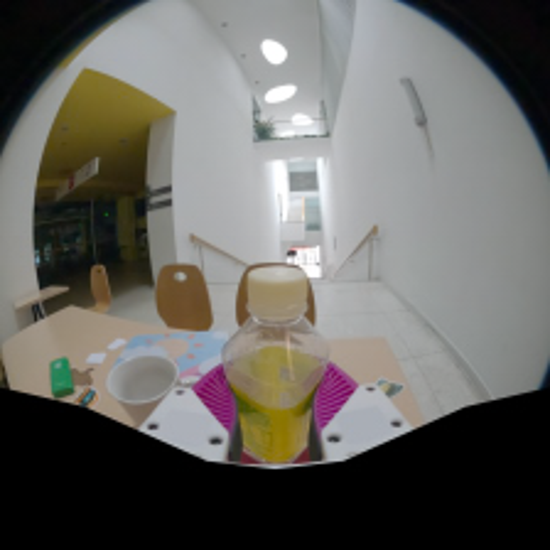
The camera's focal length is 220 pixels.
Input: So is the surface at 448,281 further from the camera than 3 m, would you say? Write 1 for yes and 0 for no.
Output: 0
Input: Which object has the greater depth, the surface at 433,315 or the surface at 433,158?
Output: That's the surface at 433,315.
Input: distance camera the surface at 411,234
Output: I'd estimate 2.04 m.
